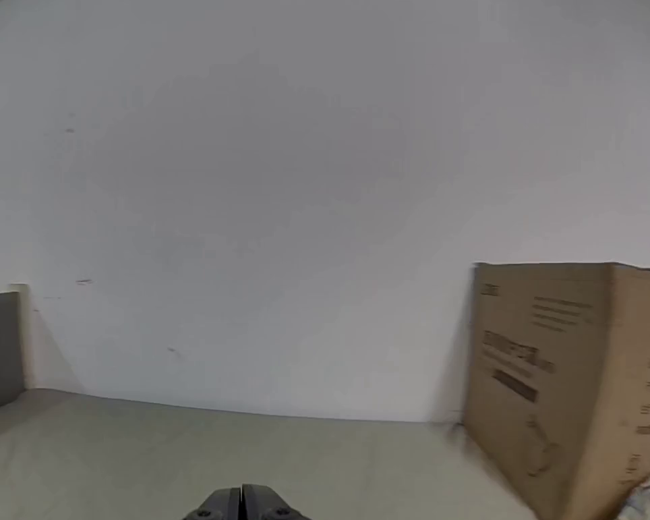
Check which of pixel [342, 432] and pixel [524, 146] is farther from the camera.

I'd go with pixel [524, 146].

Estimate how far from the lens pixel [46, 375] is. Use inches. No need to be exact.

Its depth is about 42 inches.

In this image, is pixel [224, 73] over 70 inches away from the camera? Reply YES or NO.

NO

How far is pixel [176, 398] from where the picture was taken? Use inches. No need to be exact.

Pixel [176, 398] sits about 43 inches away.

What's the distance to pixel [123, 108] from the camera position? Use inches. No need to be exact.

I'd say 44 inches.

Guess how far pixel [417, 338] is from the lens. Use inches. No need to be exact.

The depth is 45 inches.

